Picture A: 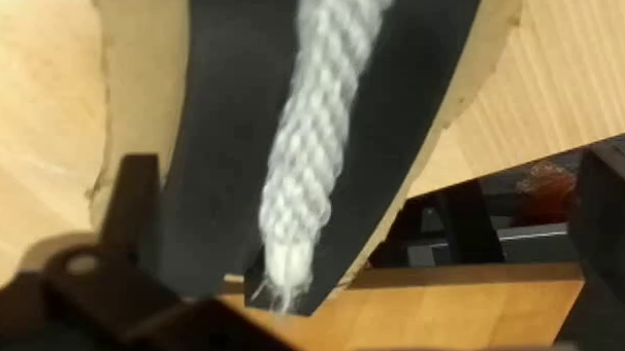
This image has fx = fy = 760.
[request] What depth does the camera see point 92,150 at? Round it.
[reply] Approx. 0.30 metres
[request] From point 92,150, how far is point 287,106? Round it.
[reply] Approx. 0.14 metres
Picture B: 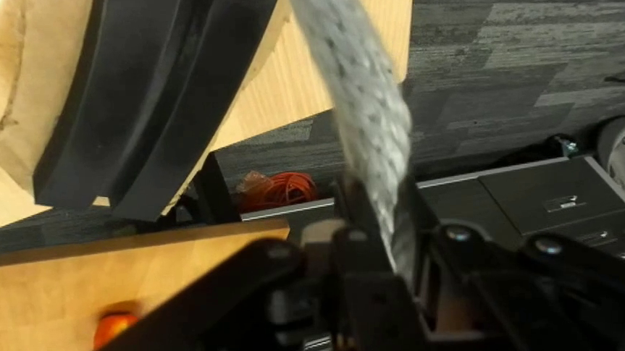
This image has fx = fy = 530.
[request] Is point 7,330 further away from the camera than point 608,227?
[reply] No
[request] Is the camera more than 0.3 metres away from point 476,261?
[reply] No
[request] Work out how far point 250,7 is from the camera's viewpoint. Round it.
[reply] Approx. 0.21 metres
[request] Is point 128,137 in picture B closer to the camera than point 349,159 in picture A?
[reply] No
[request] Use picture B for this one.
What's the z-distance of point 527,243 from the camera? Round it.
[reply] Approx. 0.12 metres
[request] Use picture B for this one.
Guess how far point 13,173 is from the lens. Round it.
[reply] Approx. 0.25 metres
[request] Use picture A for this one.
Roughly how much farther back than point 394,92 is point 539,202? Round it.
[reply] Approx. 1.49 metres
